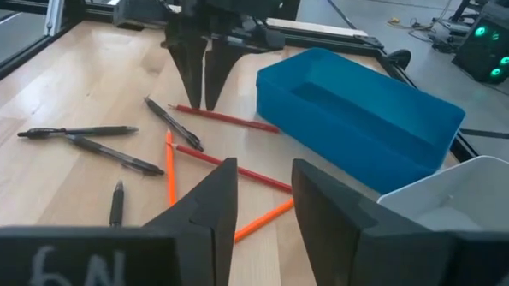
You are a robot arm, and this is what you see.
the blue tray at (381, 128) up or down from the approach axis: down
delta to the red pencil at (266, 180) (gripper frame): 2.8 cm right, then 11.9 cm down, then 20.0 cm forward
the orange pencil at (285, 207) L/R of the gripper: right
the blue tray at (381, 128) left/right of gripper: right
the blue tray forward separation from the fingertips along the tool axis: 33.2 cm
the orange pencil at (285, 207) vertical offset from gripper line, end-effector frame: 13.4 cm down
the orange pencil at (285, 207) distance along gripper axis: 16.5 cm
